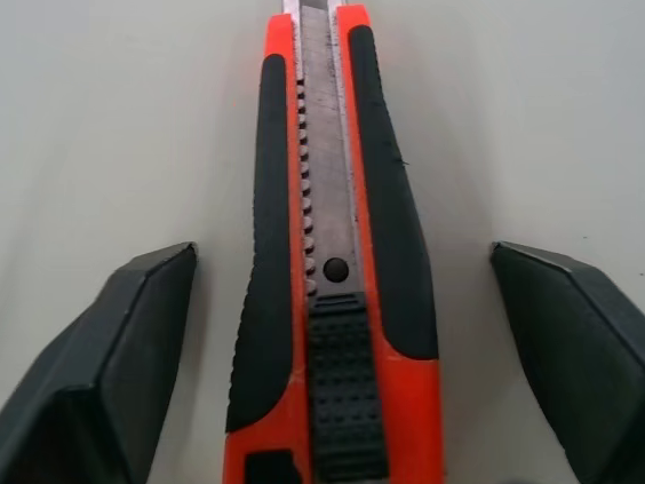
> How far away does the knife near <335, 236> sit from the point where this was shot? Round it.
9 centimeters
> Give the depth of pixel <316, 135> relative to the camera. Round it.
10 centimeters
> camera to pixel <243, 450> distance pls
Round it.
7 centimeters
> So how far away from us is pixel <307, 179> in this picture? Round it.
9 centimeters
